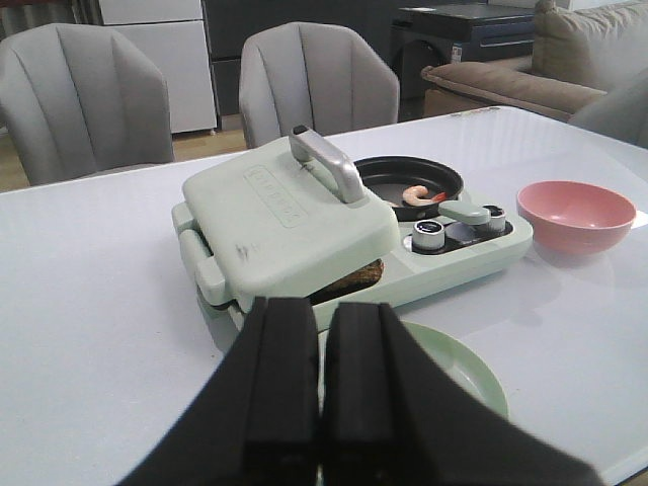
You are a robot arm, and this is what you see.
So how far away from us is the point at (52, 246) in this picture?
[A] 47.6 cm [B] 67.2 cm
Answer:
B
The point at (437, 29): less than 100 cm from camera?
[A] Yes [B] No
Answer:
B
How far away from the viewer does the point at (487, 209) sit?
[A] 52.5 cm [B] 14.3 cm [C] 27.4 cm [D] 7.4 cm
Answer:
A
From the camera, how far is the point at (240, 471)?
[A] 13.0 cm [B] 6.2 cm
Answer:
B
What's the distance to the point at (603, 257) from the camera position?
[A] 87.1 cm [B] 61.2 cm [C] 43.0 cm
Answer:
B
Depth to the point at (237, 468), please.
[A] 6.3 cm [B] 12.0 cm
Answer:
A
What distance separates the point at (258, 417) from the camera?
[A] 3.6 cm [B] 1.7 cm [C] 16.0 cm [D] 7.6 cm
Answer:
D
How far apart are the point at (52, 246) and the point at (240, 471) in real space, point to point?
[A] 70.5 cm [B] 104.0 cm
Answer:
A
